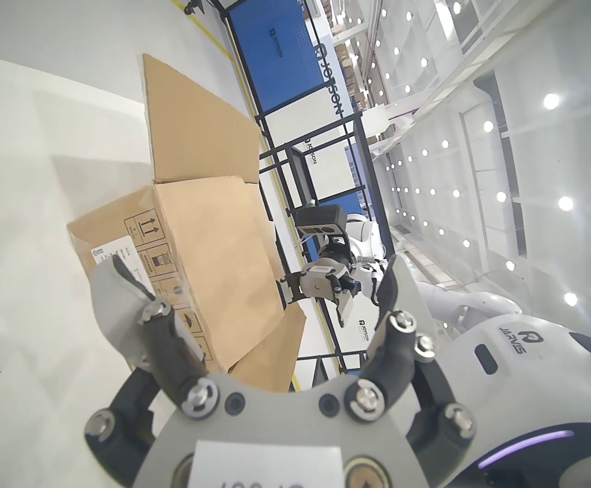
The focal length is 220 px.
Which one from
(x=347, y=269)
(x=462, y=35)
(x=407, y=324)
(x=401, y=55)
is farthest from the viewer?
(x=401, y=55)

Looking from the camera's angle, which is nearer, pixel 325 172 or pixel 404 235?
pixel 325 172

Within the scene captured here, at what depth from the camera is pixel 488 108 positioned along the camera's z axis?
4.25 metres

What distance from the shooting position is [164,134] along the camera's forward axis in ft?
0.72

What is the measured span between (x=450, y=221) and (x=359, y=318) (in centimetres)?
406.9

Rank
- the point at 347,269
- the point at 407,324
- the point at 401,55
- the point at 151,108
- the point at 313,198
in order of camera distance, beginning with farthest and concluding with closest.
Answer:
1. the point at 401,55
2. the point at 313,198
3. the point at 347,269
4. the point at 151,108
5. the point at 407,324

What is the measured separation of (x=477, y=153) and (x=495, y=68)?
155.2 cm

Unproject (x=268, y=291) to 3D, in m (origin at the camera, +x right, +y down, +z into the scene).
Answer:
(-0.049, 0.086, 0.399)

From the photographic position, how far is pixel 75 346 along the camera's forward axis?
0.743 ft

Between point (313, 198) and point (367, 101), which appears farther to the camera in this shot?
point (367, 101)

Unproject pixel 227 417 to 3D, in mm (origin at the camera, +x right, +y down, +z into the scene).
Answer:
(-17, 43, 52)

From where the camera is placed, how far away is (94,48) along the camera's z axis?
0.99 meters

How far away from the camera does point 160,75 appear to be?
204 mm

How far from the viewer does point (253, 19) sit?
9.163ft

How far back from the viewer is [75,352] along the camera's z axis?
22.5cm

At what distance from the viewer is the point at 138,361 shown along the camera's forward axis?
0.07 m

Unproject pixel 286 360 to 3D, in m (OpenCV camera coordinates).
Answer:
(-0.015, 0.205, 0.383)

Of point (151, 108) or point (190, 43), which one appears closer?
point (151, 108)

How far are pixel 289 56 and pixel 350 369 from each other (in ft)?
14.84

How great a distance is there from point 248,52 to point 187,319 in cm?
385.2

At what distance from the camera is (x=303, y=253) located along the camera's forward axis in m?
3.52

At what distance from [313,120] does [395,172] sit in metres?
4.12

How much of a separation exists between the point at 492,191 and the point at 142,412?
242.56 inches
